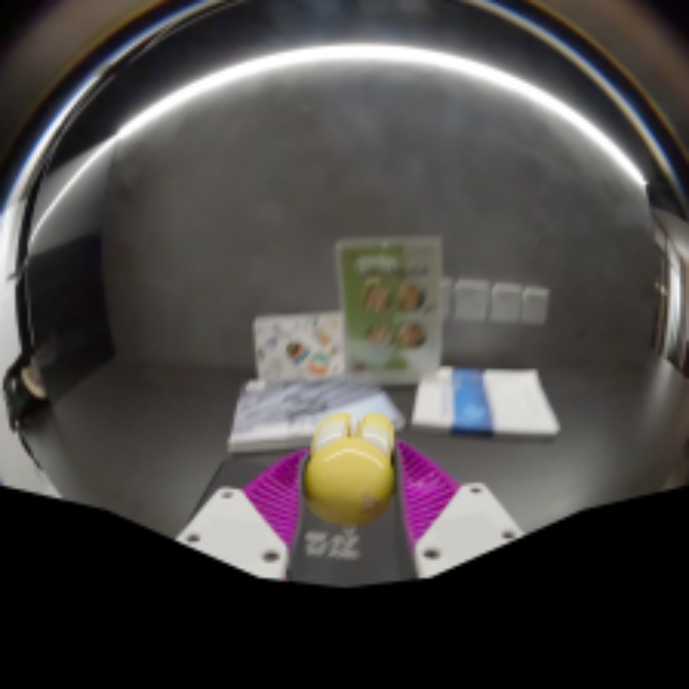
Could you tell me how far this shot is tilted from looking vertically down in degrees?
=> 70
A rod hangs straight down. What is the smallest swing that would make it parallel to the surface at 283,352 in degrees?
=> 16
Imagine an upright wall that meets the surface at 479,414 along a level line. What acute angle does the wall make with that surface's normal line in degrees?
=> 2
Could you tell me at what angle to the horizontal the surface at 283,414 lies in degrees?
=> 2
